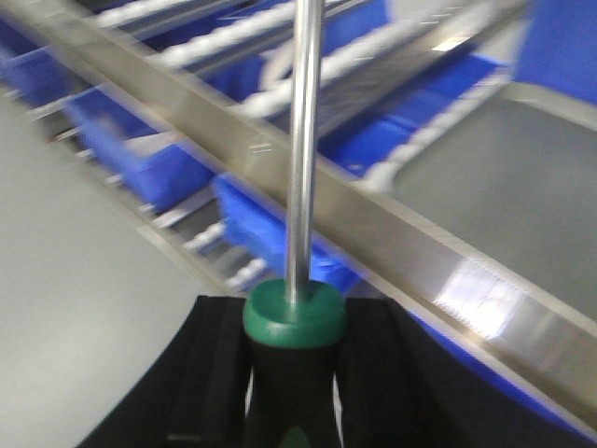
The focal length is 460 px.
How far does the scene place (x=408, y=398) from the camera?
87 mm

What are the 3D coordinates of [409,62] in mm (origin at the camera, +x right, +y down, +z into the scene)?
(127, -171, 535)

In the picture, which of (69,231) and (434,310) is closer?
(434,310)

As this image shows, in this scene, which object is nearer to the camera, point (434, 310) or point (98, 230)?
point (434, 310)

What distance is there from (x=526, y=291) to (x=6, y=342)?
52.81 inches

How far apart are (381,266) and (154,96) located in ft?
1.12

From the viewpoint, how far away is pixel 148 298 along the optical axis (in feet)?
4.24

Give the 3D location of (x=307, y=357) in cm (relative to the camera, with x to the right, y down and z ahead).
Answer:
(0.2, 3.2, 10.1)

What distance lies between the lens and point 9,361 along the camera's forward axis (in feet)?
3.96

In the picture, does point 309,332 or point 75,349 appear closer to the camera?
point 309,332

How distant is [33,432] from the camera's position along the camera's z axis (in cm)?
111.6

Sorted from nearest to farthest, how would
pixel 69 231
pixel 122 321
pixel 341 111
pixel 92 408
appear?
1. pixel 341 111
2. pixel 92 408
3. pixel 122 321
4. pixel 69 231

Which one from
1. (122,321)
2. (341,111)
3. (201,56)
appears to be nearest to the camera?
(341,111)

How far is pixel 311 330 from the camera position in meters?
0.10

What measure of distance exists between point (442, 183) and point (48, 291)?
4.139 ft

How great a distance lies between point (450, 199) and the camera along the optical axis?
0.40 m

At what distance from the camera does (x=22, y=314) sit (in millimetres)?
1282

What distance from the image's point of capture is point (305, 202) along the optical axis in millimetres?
107

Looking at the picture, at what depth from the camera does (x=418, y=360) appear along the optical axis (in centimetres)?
8.9

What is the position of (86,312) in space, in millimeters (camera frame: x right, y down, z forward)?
(-578, 278, 1269)

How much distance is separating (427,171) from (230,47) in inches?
13.52

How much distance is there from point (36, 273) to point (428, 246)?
1344mm

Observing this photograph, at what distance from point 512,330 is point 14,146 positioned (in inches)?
70.63
